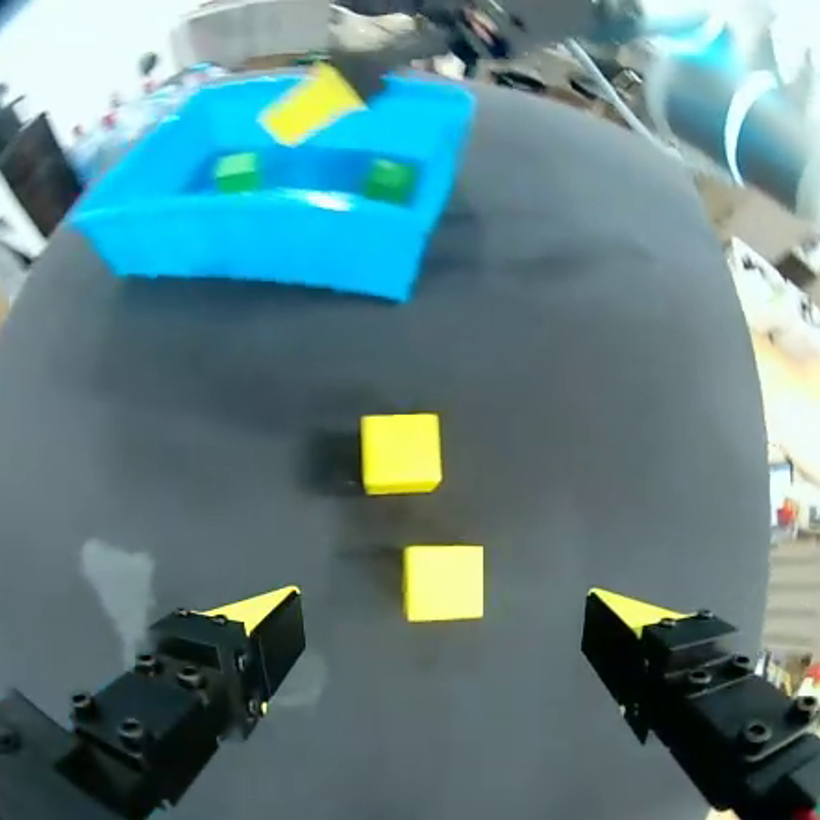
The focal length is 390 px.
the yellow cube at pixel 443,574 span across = 0.032 metres
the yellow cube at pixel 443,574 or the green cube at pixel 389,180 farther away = the green cube
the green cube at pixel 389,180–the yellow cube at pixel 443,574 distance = 0.223 metres
